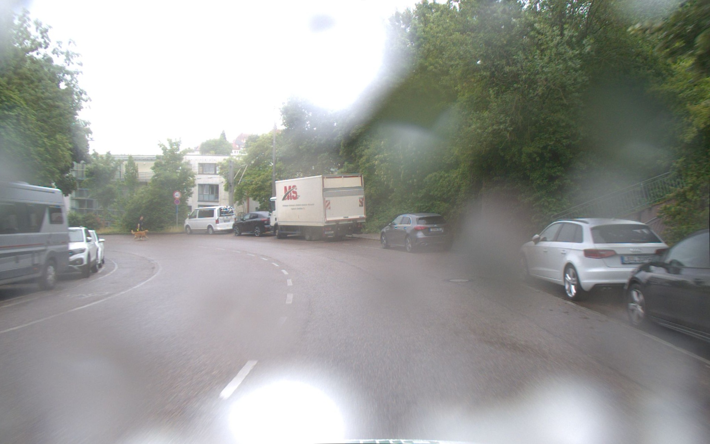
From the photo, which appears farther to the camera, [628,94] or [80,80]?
[80,80]

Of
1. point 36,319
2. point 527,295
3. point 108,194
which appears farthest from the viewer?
point 108,194

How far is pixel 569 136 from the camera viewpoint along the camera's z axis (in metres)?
21.2

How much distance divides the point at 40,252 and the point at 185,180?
36503 mm

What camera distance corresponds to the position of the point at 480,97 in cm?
2294

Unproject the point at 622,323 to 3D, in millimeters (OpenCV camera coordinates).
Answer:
(3670, 1405, 8385)

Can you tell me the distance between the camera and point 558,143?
68.3 feet

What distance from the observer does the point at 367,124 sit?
40.8 metres

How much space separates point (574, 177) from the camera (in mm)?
21470

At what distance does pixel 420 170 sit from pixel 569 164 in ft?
34.8

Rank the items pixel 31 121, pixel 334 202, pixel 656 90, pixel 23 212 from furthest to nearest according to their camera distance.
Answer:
pixel 334 202, pixel 31 121, pixel 656 90, pixel 23 212

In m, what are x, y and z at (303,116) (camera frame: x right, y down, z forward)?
(-5.55, -9.46, 58.08)

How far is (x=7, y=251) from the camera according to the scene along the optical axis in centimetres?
1252

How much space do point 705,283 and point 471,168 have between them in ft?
60.0

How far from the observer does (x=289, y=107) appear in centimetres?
5969

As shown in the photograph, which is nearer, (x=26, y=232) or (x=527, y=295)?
(x=527, y=295)

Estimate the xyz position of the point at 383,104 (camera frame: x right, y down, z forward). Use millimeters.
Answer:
(1457, -7048, 38910)

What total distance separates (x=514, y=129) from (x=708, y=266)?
51.4 ft

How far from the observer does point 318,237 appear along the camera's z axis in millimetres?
33214

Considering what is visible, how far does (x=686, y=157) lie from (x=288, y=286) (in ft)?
32.6

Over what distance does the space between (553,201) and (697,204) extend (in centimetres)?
728

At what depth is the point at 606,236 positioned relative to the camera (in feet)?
34.2

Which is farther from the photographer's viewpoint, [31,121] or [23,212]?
[31,121]
